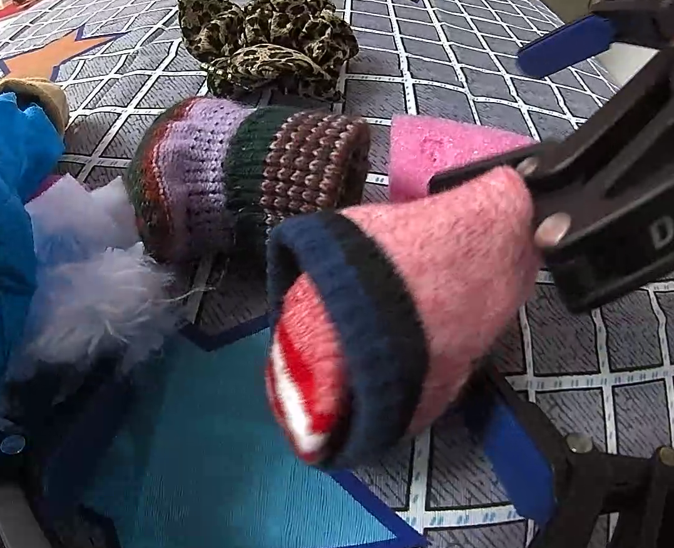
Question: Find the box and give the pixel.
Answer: I can't tell, because I don't see any box.

